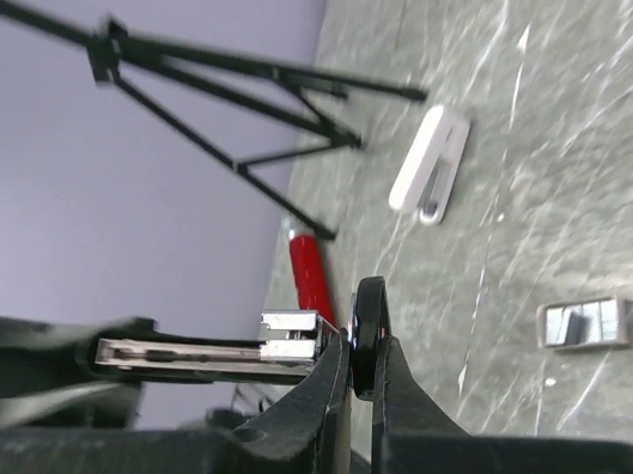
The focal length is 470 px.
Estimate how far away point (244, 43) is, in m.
0.816
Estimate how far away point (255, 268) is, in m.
0.845
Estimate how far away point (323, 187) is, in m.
0.702
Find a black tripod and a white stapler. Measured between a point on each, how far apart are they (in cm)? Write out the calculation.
Black tripod: at (110, 47), depth ~ 44.2 cm
White stapler: at (421, 188), depth ~ 43.6 cm
Gap in the image plane ~ 32.5 cm
Depth gap = 44.2 - 43.6 = 0.6 cm
Total distance = sqrt(gap in the image plane**2 + depth gap**2) = sqrt(32.5**2 + 0.6**2) = 32.5 cm
